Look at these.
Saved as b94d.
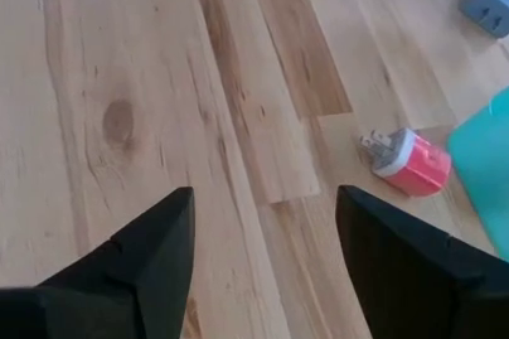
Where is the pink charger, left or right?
right
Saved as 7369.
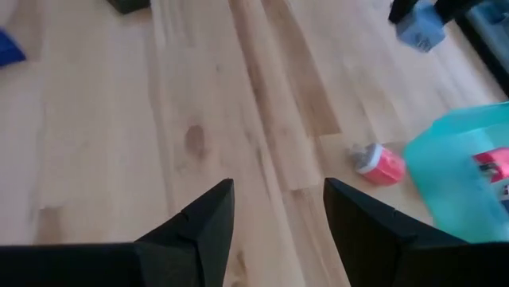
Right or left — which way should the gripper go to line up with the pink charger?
right
